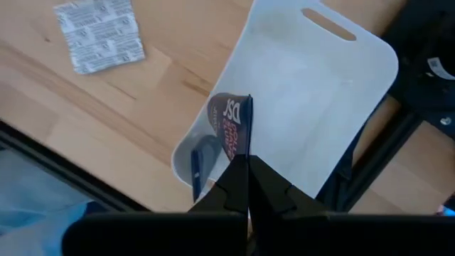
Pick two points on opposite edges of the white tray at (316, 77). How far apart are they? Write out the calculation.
True size ~ 15.8 cm
Edge pixels: (236, 44), (360, 128)
Size in pixels = sqrt((360 - 236)**2 + (128 - 44)**2) = 150 px
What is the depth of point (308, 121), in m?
0.284
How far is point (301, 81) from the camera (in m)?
0.276
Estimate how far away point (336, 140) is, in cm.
21.8
